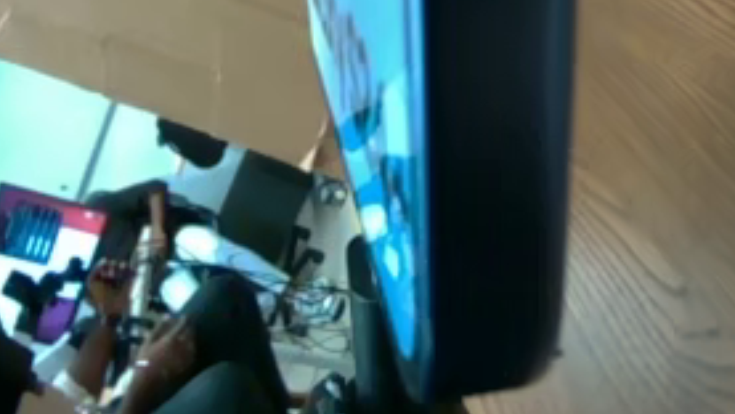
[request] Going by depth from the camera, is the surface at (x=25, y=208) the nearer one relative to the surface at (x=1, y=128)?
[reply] Yes.
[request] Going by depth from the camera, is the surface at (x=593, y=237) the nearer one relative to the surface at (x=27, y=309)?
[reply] Yes.
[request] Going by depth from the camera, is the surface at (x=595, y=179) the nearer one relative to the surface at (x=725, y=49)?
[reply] No.
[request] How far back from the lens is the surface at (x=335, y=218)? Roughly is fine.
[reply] Approximately 3.9 m.
